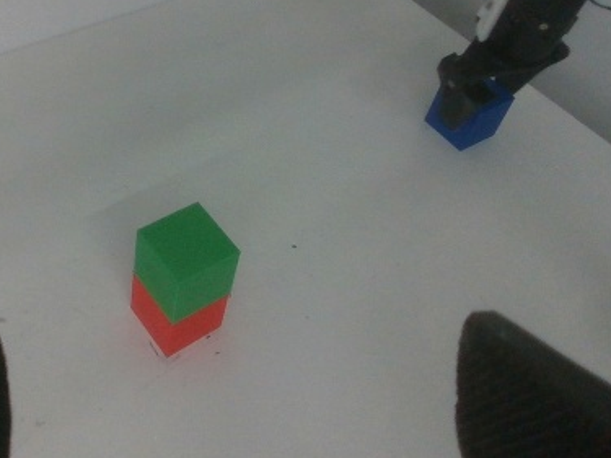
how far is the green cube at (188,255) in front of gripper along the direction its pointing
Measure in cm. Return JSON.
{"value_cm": 32.3}
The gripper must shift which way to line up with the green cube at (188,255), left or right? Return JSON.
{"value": "left"}
